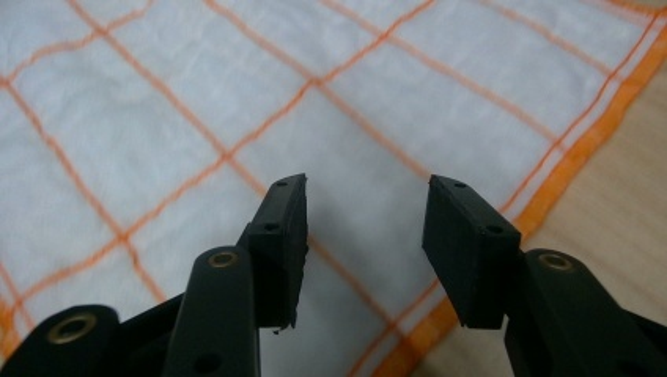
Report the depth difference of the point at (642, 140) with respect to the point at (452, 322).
2.5 cm
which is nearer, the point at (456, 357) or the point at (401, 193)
the point at (456, 357)
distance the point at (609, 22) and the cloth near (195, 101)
18.4 cm
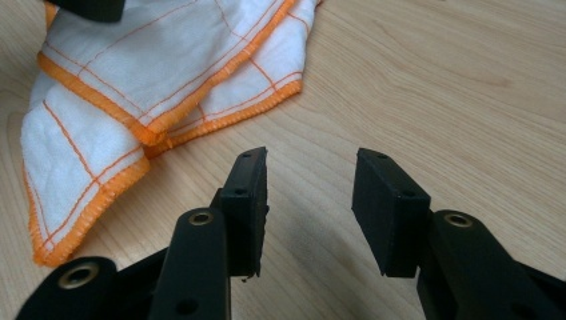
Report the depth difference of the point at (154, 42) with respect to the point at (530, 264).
3.3 cm
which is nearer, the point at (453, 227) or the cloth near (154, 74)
the point at (453, 227)
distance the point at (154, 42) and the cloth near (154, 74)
1.9 cm
